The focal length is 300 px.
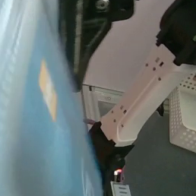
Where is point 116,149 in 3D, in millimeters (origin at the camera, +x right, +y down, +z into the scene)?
(34, 97, 564)

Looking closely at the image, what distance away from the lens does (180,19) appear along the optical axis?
1.450ft

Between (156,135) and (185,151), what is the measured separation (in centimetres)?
8.9

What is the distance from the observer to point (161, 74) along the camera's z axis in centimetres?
47.6

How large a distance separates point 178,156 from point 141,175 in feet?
0.503

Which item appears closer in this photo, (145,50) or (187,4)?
(187,4)

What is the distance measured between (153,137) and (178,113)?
0.305 ft

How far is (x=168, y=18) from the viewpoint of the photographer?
0.454 m

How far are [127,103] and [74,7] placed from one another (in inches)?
15.90

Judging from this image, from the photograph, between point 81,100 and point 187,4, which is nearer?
point 187,4

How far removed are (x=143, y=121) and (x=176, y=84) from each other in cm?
9.4

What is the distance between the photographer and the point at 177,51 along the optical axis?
17.88 inches

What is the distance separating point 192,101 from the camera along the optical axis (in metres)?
1.016

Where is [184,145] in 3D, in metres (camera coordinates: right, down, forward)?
(0.234, 0.132, 0.849)

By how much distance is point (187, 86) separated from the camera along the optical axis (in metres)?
1.045

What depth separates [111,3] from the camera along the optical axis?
17.6 centimetres

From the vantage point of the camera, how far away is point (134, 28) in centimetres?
80.3

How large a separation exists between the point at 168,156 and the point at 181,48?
17.15 inches

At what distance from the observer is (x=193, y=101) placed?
101.6cm

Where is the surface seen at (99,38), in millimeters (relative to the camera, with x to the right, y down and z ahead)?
(1, -33, 171)
